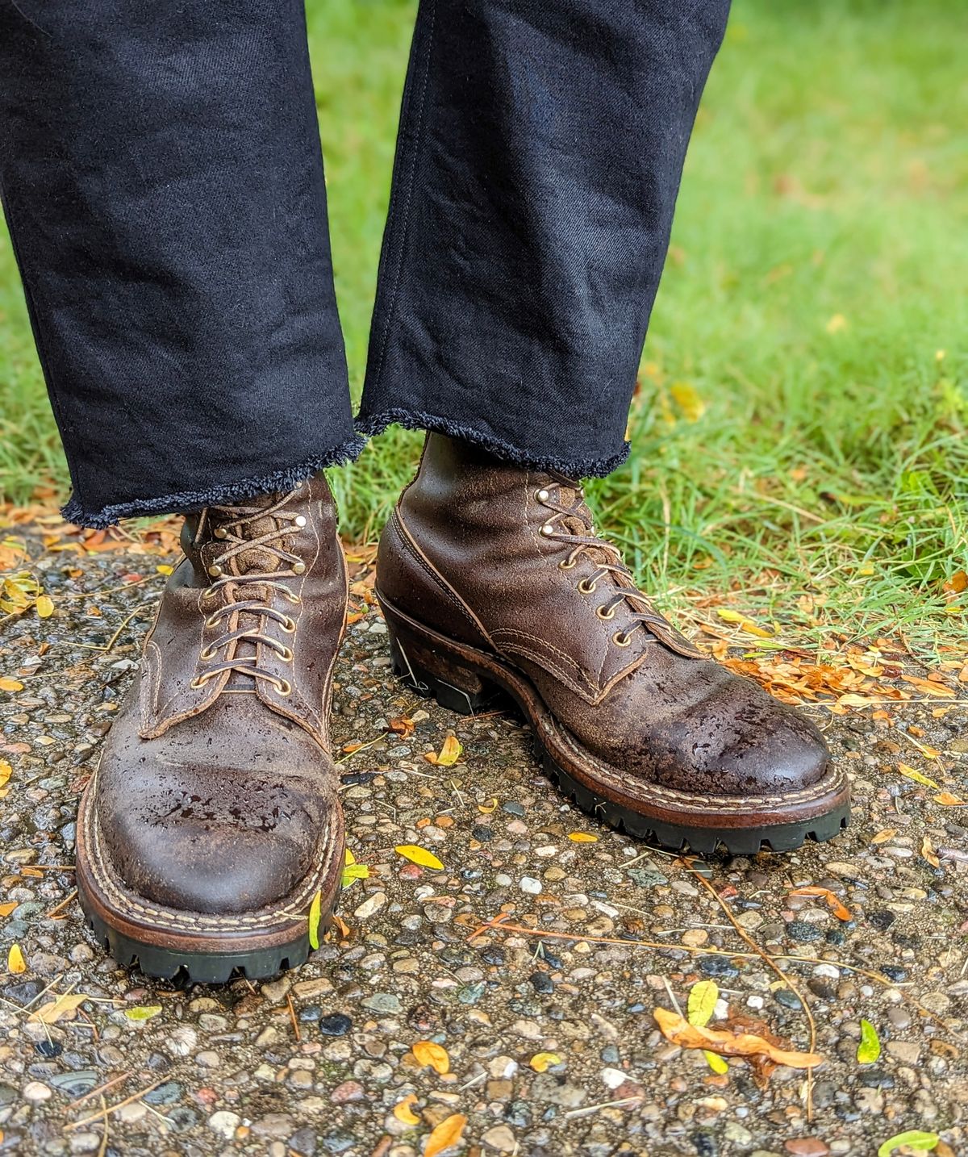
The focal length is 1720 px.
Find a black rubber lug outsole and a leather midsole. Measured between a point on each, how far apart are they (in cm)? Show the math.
Black rubber lug outsole: pixel (612, 809), depth ≈ 83.5 cm
Leather midsole: pixel (596, 767), depth ≈ 83.7 cm
Offset across the image ≈ 2.1 cm
Depth offset = 83.7 - 83.5 = 0.2 cm
Total distance = √(offset across the image² + depth offset²) = √(2.1² + 0.2²) = 2.1 cm
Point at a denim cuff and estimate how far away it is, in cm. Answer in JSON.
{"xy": [215, 492], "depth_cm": 77.0}
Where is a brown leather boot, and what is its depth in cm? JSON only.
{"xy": [227, 752], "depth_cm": 77.0}
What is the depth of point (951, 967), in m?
0.77
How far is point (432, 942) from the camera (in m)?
0.77
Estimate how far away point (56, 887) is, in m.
0.79
